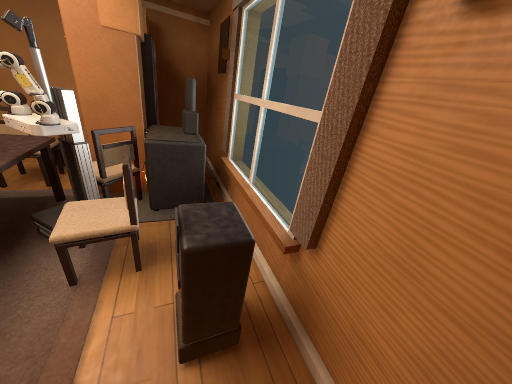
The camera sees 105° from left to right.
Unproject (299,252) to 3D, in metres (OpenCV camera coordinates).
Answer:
(0.310, 0.430, 1.413)

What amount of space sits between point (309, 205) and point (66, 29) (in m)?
2.73

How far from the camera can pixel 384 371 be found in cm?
87.1

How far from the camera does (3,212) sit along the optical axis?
202.9cm

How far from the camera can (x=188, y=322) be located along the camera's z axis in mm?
1018

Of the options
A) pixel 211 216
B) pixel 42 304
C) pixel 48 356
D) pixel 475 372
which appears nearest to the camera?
pixel 475 372

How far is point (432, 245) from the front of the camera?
27.32 inches

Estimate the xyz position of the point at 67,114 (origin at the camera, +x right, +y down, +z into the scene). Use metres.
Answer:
(-1.480, -0.609, 1.560)

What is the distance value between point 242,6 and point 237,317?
2849 mm

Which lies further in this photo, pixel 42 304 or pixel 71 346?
pixel 42 304

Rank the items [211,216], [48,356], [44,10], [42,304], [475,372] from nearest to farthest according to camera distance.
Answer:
1. [475,372]
2. [211,216]
3. [48,356]
4. [42,304]
5. [44,10]

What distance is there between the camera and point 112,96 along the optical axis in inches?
87.16

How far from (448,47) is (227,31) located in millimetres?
2816

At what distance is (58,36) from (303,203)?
183.69 inches

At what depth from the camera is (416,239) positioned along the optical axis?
0.74 m

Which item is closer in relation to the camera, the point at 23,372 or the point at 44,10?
the point at 23,372

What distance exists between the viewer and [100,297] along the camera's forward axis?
1.46 m

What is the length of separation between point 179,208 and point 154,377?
969 mm

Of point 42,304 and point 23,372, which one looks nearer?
point 23,372

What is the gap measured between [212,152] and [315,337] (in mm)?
3434

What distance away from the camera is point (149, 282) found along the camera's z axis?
1624 millimetres

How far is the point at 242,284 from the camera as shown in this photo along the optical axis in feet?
3.41

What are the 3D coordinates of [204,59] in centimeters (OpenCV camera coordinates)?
(-103.6, -266.6, 399.5)
